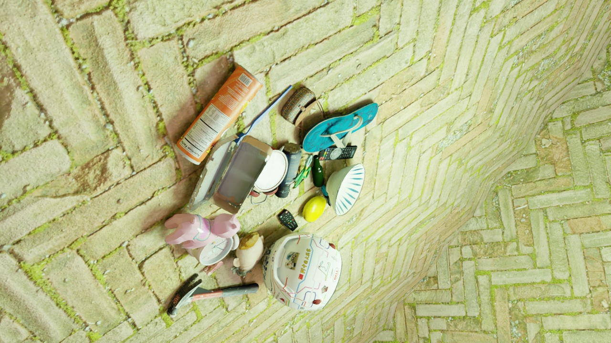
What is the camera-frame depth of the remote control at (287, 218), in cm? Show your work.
Edges: (280, 212), (296, 228)
True size parallel to the image plane ≈ 7.1 cm
Size in the image = √((296 − 280)² + (228 − 212)²) = 23 px
Focal length ≈ 440 px
Distance from the camera = focal length × true size ÷ size in the image = 440 × 7.1 ÷ 23 = 135.8 cm
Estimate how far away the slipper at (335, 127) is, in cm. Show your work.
Edges: (302, 142), (375, 115)
True size parallel to the image plane ≈ 21.4 cm
Size in the image = √((375 − 302)² + (142 − 115)²) = 78 px
Distance from the camera = focal length × true size ÷ size in the image = 440 × 21.4 ÷ 78 = 120.7 cm
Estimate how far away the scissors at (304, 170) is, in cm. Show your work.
Edges: (313, 155), (294, 188)
True size parallel to the image plane ≈ 10.3 cm
Size in the image = √((313 − 294)² + (188 − 155)²) = 38 px
Distance from the camera = focal length × true size ÷ size in the image = 440 × 10.3 ÷ 38 = 119.3 cm
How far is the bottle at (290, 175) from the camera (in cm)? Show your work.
Edges: (293, 142), (284, 198)
True size parallel to the image plane ≈ 14.7 cm
Size in the image = √((293 − 284)² + (198 − 142)²) = 57 px
Distance from the camera = focal length × true size ÷ size in the image = 440 × 14.7 ÷ 57 = 113.5 cm
